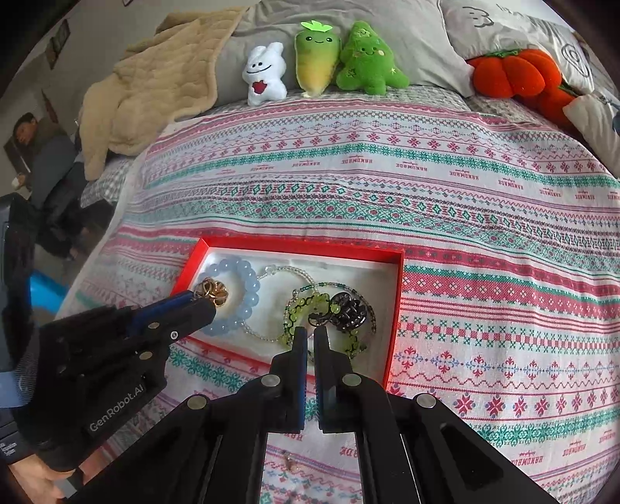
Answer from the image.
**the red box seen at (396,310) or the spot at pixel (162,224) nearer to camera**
The red box seen at (396,310) is nearer.

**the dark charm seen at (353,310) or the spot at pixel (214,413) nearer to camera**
The spot at pixel (214,413) is nearer.

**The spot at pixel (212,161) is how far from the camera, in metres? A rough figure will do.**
Roughly 0.37 m.

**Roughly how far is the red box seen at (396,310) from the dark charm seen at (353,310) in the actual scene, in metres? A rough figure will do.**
roughly 0.03 m

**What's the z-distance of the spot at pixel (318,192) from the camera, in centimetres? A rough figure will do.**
It's roughly 25 cm from the lens.

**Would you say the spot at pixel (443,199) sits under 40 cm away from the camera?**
yes

